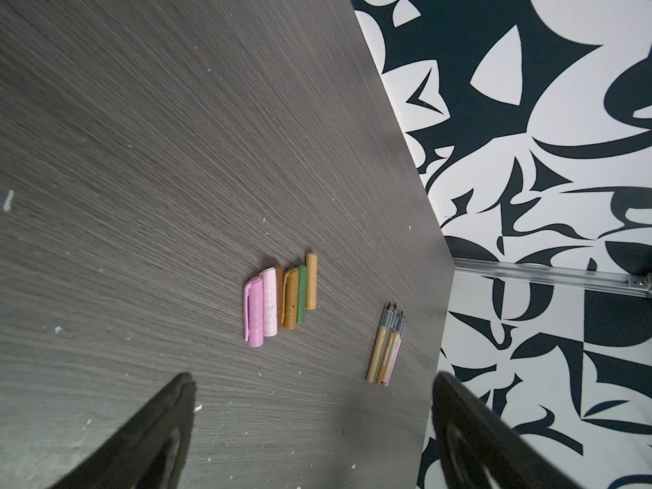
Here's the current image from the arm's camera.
camera distance: pixel (255, 176) less than pixel (313, 149)? Yes.
Please tell me the depth of pixel (489, 172) as seen from the camera. Answer in a sentence. The camera's distance to pixel (489, 172) comes out to 575 mm.
Range to pixel (303, 238)? Answer in a sentence. Pixel (303, 238) has a depth from the camera of 305 mm.
How far is pixel (234, 333) from me, looking through this camera? Answer in a sentence. The estimated depth of pixel (234, 333) from the camera is 240 mm.
What's the camera's distance to pixel (478, 317)? Answer in a sentence. The camera is separated from pixel (478, 317) by 847 mm.
i need the depth for pixel (375, 388)
Answer in a sentence. The camera is separated from pixel (375, 388) by 476 mm.
Next, the distance between pixel (313, 149) and pixel (234, 333). Answer in a sentence. The Euclidean distance from pixel (313, 149) to pixel (234, 333) measures 199 mm.
